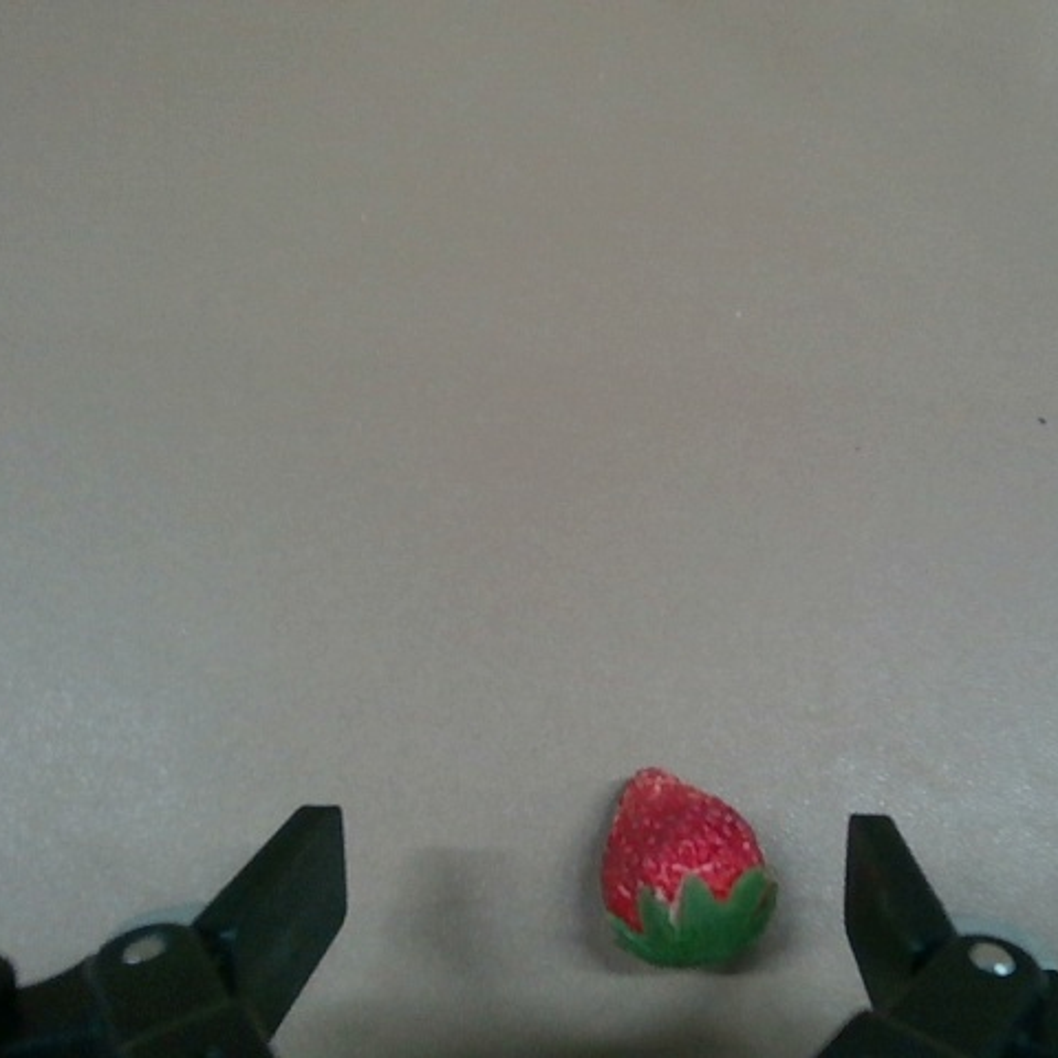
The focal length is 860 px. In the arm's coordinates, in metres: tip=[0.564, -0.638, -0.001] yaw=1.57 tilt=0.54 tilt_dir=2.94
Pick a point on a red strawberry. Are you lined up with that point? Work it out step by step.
Red strawberry: pixel (684, 880)
Where the gripper would land: (597, 861)
Gap right in the picture ≈ 0.014 m
Gap up in the picture ≈ -0.004 m
Picture right, in the arm's axes = (cos(yaw), sin(yaw)) = (cos(1.57), sin(1.57)) = (0.001, 1.000)
Picture up, in the arm's axes = (-sin(yaw), cos(yaw)) = (-1.000, 0.001)
Move = gap right × picture right + gap up × picture up = 0.014 × (0.001, 1.000) + (-0.004) × (-1.000, 0.001) = (0.004, 0.014) m
New position = tip + move = (0.564, -0.638) + (0.004, 0.014) = (0.568, -0.624) m
Length of the move = √(0.004² + 0.014²) = 0.015 m
Lined up (within 0.02 m)? 0.015 < 0.02, so yes
